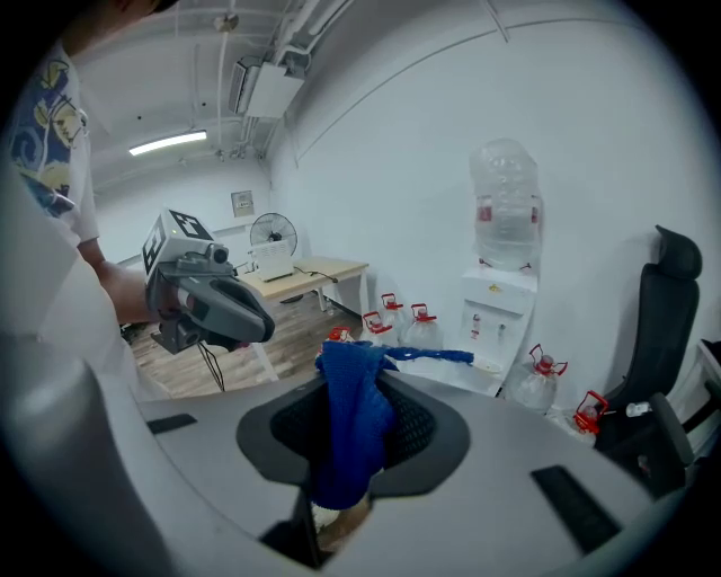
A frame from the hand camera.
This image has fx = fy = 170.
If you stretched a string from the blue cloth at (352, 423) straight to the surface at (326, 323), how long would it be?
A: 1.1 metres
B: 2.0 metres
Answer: B
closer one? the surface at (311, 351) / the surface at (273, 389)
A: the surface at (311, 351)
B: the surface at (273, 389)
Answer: B
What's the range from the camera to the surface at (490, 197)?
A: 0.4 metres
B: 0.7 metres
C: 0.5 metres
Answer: C
